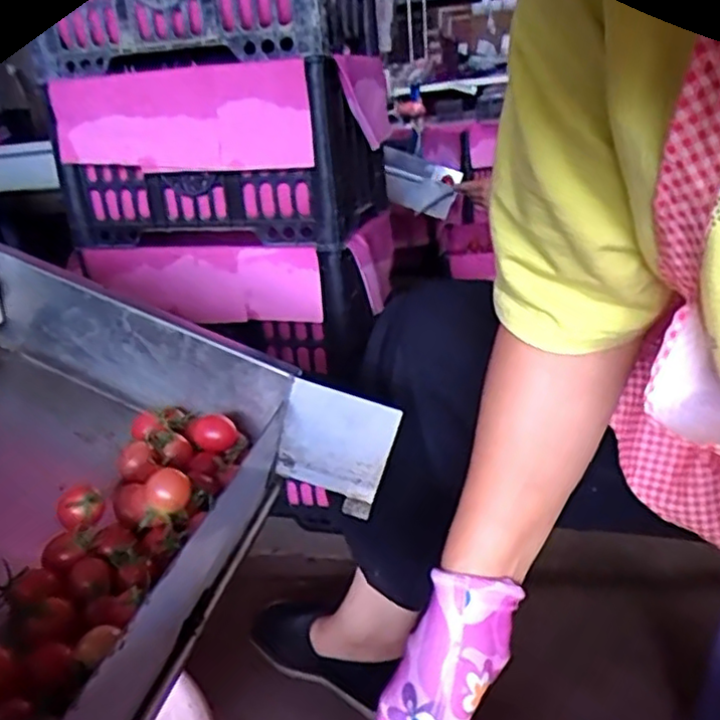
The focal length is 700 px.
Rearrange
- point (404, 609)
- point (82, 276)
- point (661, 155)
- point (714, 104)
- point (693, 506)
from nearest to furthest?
1. point (714, 104)
2. point (661, 155)
3. point (693, 506)
4. point (404, 609)
5. point (82, 276)

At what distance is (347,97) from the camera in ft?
2.555

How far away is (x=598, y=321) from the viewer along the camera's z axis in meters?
0.386

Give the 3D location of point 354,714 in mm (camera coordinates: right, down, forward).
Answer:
(-6, 368, 723)

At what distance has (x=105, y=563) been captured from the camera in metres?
0.367

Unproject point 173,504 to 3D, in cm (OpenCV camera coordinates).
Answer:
(-10.2, 7.9, 38.1)

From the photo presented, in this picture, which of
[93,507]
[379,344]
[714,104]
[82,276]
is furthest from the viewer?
[82,276]

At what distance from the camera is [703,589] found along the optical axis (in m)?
0.797

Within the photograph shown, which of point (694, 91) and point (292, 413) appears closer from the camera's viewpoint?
point (694, 91)

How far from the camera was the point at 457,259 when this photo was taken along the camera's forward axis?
156.0cm

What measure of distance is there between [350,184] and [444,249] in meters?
0.784

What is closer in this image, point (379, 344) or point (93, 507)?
point (93, 507)

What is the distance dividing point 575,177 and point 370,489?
27.6 cm

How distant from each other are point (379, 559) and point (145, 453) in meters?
0.271

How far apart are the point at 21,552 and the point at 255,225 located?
0.459 metres

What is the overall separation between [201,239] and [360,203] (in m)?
0.212

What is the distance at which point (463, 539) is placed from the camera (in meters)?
0.401

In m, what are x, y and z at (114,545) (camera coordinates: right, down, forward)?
(-0.133, 0.100, 0.376)

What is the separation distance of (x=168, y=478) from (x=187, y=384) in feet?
0.481

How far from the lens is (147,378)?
0.530 meters

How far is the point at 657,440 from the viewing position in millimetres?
467

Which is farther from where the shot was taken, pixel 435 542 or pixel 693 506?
pixel 435 542

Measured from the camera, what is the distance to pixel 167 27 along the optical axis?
0.753 metres
